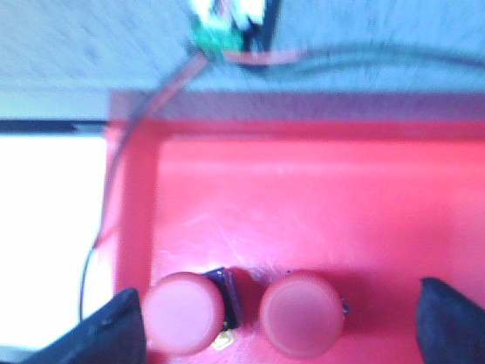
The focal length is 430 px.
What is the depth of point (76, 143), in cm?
29.4
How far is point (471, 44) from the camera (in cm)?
18.7
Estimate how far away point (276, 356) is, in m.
0.261
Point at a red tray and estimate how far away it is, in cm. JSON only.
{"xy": [371, 201], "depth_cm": 27.1}
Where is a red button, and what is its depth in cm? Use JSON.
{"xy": [183, 309], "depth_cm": 19.5}
